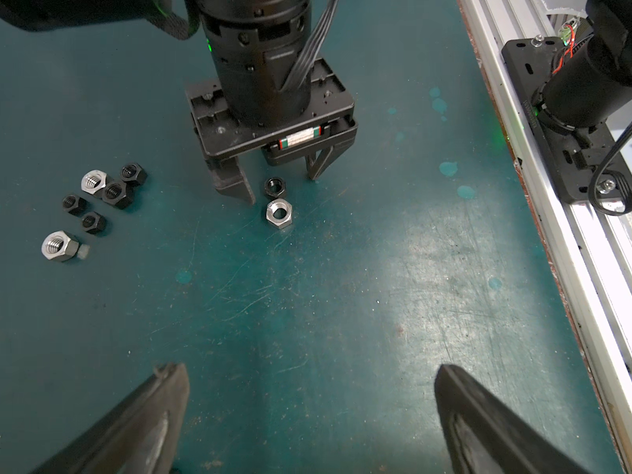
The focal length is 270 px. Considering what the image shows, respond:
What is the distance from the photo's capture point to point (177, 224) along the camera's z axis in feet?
0.836

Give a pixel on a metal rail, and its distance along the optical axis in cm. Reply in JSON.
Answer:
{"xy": [576, 262], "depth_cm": 24.3}

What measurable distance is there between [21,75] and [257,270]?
0.372 m

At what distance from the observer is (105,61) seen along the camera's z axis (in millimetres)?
313

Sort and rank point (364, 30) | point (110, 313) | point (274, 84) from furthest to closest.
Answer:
1. point (364, 30)
2. point (110, 313)
3. point (274, 84)

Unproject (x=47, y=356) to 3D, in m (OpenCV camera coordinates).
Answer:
(-0.226, 0.094, 0.222)

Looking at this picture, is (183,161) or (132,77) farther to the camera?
(132,77)

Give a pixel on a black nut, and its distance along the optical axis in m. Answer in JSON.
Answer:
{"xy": [275, 187], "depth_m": 0.263}

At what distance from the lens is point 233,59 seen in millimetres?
132

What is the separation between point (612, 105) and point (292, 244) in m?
0.308

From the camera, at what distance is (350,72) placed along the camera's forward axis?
30.7 centimetres

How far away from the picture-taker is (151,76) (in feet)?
1.005

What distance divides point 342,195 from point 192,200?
0.490 ft

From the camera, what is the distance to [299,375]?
21.9 centimetres

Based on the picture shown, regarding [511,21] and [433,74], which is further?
[511,21]

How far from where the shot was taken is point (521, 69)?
11.60 inches

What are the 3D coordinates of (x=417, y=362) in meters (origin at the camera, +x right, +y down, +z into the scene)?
(0.083, 0.095, 0.222)

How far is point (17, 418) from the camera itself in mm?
210

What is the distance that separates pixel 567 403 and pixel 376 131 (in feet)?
0.892

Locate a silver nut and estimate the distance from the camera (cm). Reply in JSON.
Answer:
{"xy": [279, 213], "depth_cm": 25.7}
